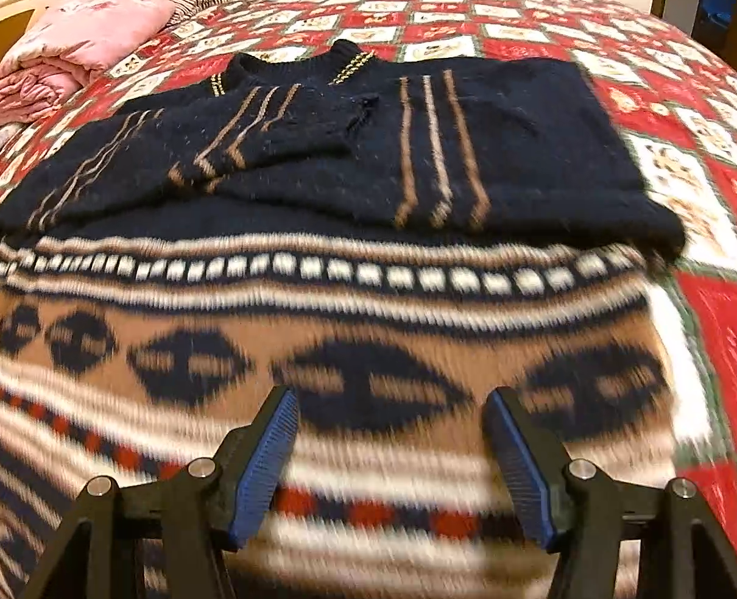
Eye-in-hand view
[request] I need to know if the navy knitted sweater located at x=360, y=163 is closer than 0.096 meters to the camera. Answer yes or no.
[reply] No.
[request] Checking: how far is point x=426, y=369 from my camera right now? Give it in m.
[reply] Around 0.130 meters.
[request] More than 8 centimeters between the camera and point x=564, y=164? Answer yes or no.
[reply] Yes.
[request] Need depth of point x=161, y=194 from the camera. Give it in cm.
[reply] Around 20.5 centimeters.
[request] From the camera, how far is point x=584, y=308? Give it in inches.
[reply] Around 5.1 inches.
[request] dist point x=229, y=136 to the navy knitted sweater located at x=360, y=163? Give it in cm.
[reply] Around 10.0 centimeters.
